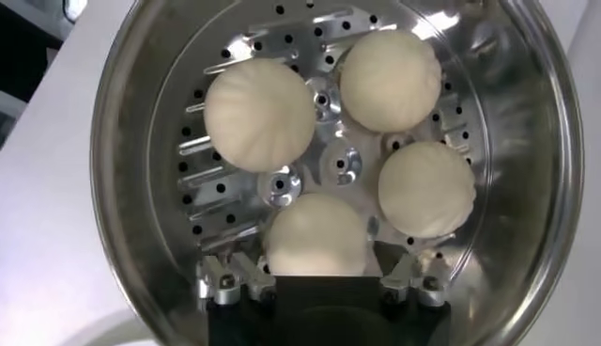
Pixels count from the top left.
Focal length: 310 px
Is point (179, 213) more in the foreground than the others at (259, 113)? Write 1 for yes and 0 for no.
0
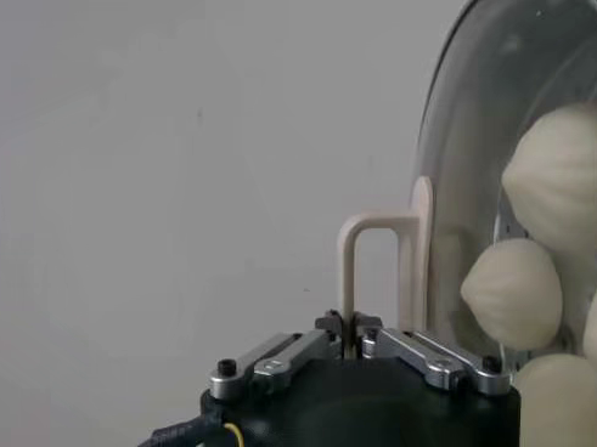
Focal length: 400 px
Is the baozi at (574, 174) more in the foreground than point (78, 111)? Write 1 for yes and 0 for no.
1
